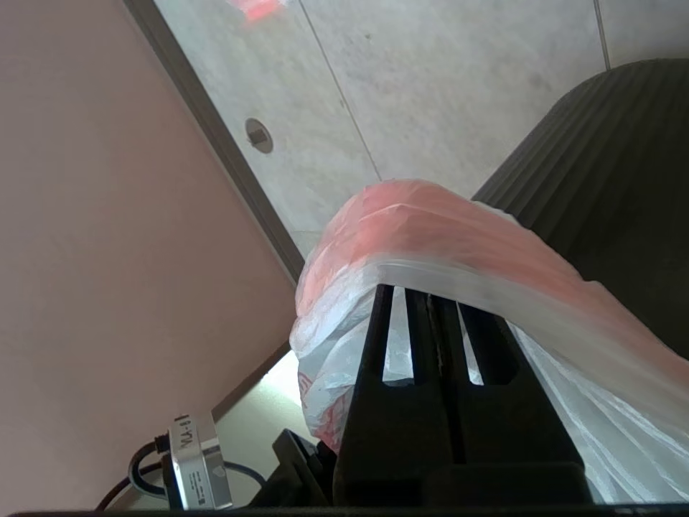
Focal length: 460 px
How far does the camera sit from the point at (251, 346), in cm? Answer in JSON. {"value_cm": 87.5}
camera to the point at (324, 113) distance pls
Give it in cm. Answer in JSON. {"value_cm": 59.4}
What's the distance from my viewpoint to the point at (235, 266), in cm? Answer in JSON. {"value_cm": 84.6}
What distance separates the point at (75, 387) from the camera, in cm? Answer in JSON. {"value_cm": 70.1}
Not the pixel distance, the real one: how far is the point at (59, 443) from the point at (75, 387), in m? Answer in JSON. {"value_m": 0.079}
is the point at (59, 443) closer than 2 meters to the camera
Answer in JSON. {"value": true}
